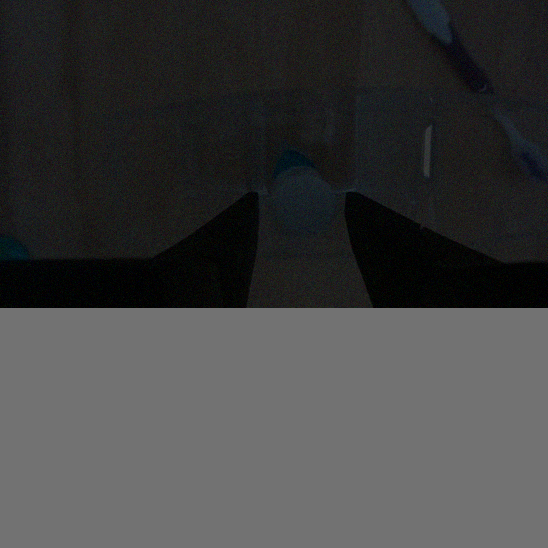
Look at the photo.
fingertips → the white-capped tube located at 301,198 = 0.007 metres
